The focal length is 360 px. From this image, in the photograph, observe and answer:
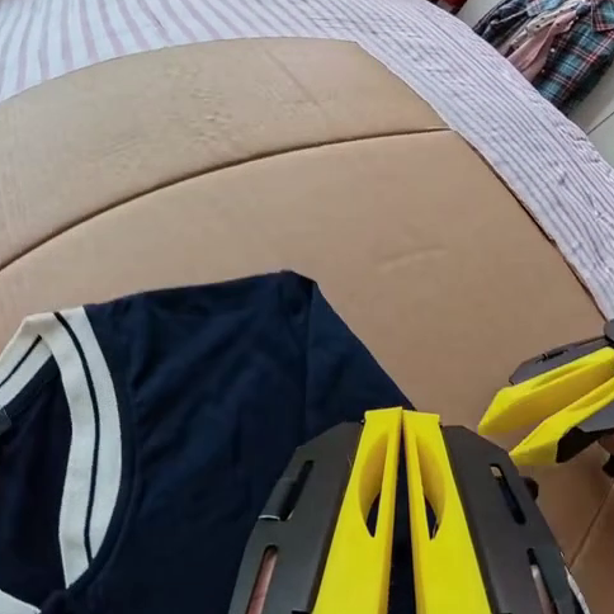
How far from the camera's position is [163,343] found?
0.868 feet

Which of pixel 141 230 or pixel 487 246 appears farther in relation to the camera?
pixel 487 246

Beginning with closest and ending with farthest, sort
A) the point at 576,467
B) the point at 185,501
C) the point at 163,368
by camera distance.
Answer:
the point at 185,501, the point at 163,368, the point at 576,467

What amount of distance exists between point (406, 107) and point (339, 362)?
499mm

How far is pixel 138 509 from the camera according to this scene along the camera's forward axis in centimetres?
20.1

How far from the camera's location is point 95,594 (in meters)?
0.162

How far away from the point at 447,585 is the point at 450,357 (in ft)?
0.990

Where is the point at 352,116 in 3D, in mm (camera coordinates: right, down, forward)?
(50, -279, 495)

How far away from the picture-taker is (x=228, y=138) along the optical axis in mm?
405

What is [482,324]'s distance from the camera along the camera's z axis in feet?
1.191

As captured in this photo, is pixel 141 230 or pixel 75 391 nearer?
pixel 75 391

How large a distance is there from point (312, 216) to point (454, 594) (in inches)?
14.15

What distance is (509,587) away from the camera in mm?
47

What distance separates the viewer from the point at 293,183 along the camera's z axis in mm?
394

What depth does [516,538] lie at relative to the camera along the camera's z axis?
0.057 metres

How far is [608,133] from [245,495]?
7.462 feet

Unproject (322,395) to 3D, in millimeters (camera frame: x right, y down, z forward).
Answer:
(11, 64, 258)

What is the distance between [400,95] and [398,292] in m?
0.428

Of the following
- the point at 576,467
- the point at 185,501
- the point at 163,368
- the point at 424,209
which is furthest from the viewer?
the point at 424,209

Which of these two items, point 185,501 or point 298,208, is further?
point 298,208

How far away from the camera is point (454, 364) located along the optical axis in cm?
32.8

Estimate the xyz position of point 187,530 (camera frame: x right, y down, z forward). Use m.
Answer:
(-0.087, 0.138, 0.200)

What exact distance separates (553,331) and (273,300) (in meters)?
0.355
